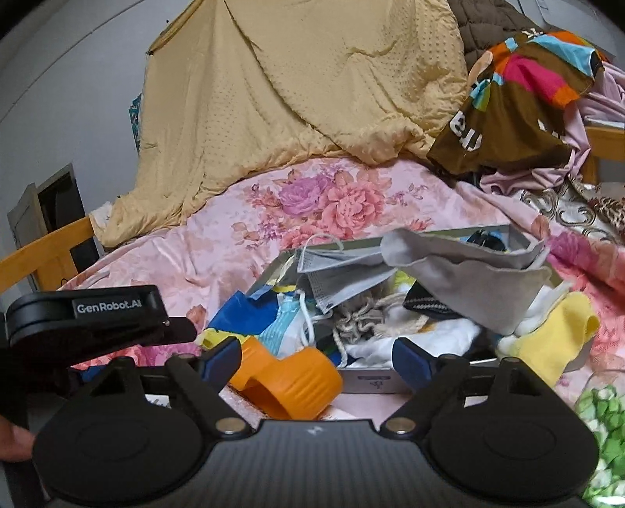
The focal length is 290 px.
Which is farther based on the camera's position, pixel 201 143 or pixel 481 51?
pixel 201 143

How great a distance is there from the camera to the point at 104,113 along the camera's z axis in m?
0.983

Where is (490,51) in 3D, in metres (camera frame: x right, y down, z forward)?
(0.430, -0.542, 0.458)

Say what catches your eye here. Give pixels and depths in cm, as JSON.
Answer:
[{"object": "grey box", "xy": [367, 381], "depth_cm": 19.9}]

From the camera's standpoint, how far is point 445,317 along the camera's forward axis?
0.195 meters

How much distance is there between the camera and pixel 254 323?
0.331 metres

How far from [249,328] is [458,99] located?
26.81 inches

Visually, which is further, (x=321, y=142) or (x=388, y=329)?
(x=321, y=142)

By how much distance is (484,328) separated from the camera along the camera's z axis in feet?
0.580

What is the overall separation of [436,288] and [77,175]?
1.731m

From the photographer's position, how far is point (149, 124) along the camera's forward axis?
905 mm

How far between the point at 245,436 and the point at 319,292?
0.638 ft

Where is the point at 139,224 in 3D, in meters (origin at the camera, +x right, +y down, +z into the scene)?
(-0.448, -0.118, 0.627)

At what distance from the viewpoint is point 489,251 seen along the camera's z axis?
15.2 centimetres

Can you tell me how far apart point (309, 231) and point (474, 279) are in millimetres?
427

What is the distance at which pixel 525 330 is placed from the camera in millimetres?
148

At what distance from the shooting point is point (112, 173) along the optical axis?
110.9 centimetres

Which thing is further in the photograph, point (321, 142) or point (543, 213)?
point (321, 142)
